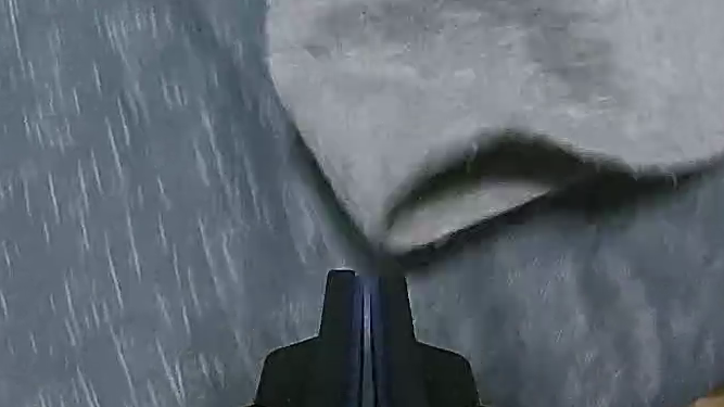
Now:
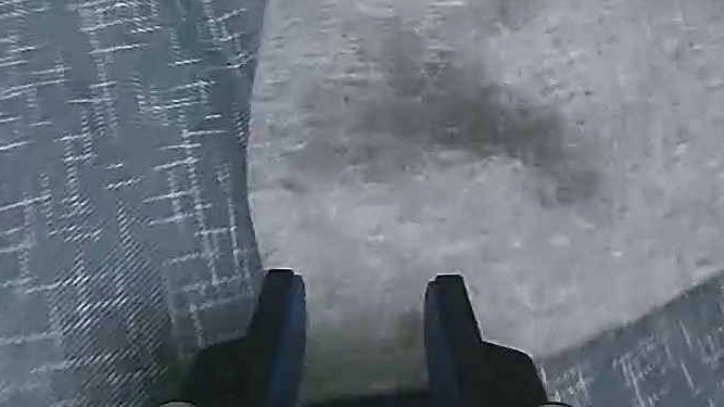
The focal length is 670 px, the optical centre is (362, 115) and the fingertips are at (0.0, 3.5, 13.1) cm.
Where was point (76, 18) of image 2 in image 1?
[106, 39]
